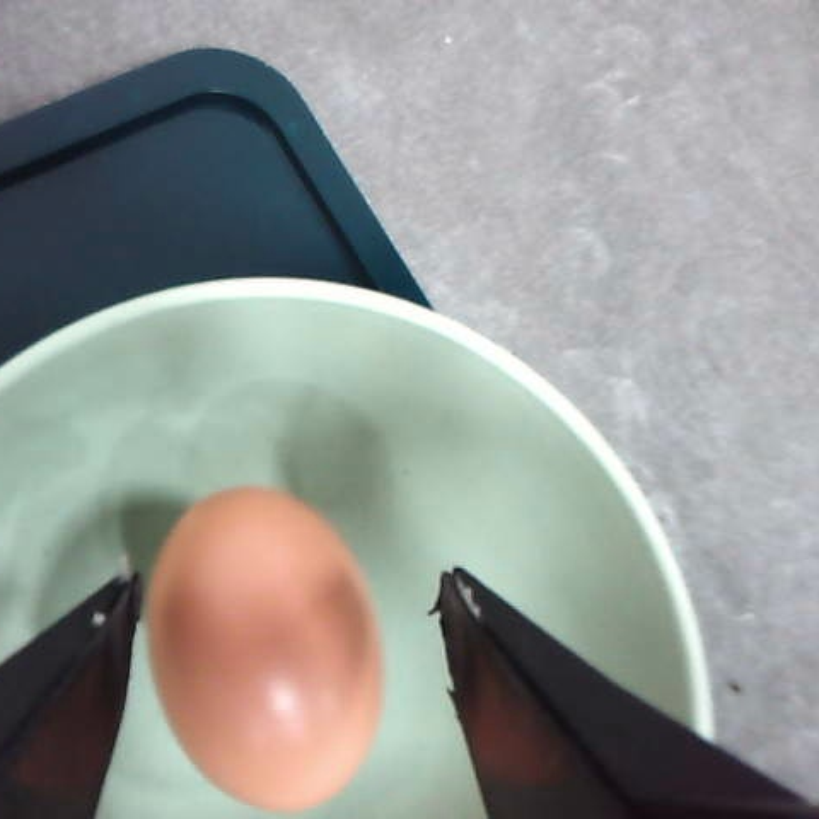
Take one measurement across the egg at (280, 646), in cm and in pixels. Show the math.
True span ≈ 3.8 cm
Edges: (154, 675), (374, 625)
Apparent span = √((374 - 154)² + (675 - 625)²) = 226 px
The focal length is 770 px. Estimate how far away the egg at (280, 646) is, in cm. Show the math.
Depth = focal length · true span / apparent span = 770 · 3.8 / 226 = 12.9 cm
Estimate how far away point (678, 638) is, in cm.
12.7
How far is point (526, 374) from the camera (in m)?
0.13
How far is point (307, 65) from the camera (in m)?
0.21
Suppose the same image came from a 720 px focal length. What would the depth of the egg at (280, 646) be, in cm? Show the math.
Depth = focal length · true span / apparent span = 720 · 3.8 / 226 = 12.1 cm
